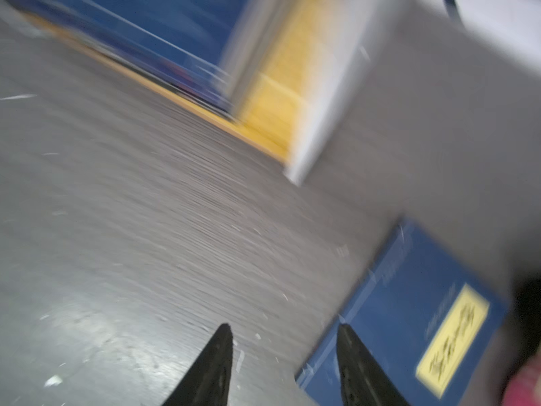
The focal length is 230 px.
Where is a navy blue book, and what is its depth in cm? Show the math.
Location: (421, 312)
Edges: (347, 301), (468, 382)
Size in the image = sqrt((468 - 347)**2 + (382 - 301)**2) = 146 px
Actual size ~ 13.5 cm
Depth = focal length * actual size / size in the image = 230 * 13.5 / 146 = 21.3 cm
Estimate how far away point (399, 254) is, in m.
0.224
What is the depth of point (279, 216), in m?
0.226
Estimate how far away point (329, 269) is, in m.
0.225
